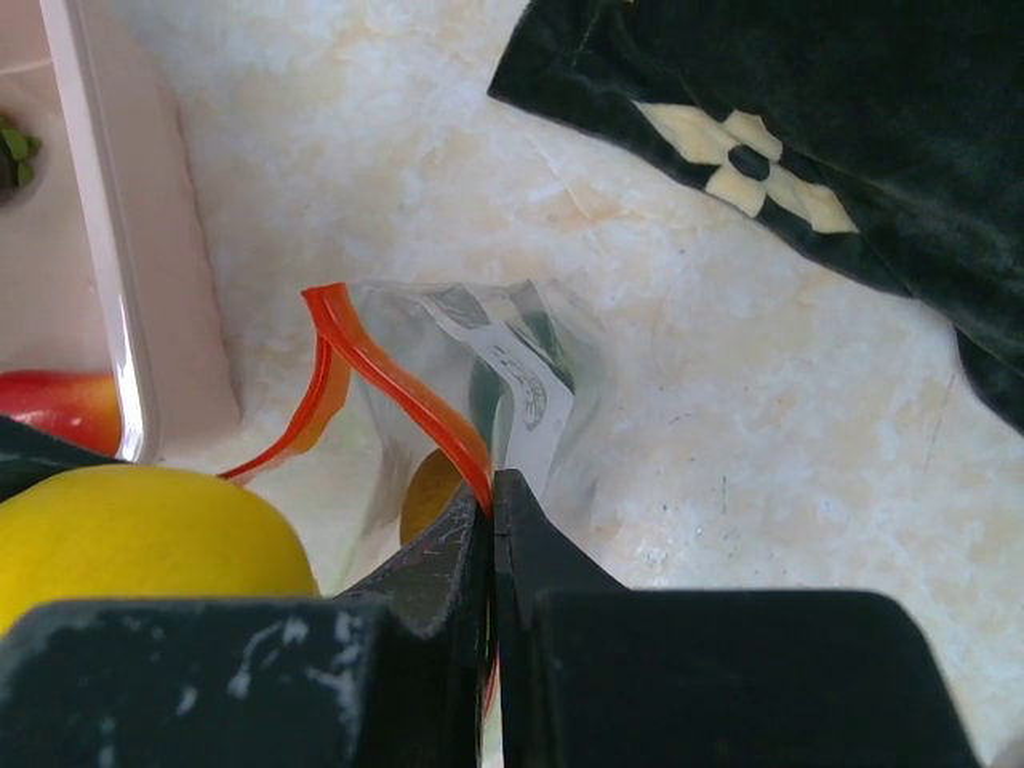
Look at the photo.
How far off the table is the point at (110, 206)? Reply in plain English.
The point at (110, 206) is 0.144m above the table.
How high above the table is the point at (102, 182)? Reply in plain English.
The point at (102, 182) is 0.146m above the table.
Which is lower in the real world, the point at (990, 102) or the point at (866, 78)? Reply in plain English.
The one that's lower is the point at (866, 78).
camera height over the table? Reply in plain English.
The lens's height over the table is 0.407m.
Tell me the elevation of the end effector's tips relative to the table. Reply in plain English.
To bring its tips level with the table, the hand must descend 0.257m.
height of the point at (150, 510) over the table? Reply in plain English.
Measured up from the table, the point at (150, 510) is at 0.296m.
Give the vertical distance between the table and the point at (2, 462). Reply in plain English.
Measured up from the table, the point at (2, 462) is at 0.276m.
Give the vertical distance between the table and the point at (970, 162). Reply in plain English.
The point at (970, 162) is 0.125m above the table.
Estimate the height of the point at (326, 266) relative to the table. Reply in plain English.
Measured up from the table, the point at (326, 266) is at 0.000m.
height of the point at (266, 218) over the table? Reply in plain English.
The point at (266, 218) is 0.000m above the table.
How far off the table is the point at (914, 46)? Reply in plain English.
The point at (914, 46) is 0.144m above the table.
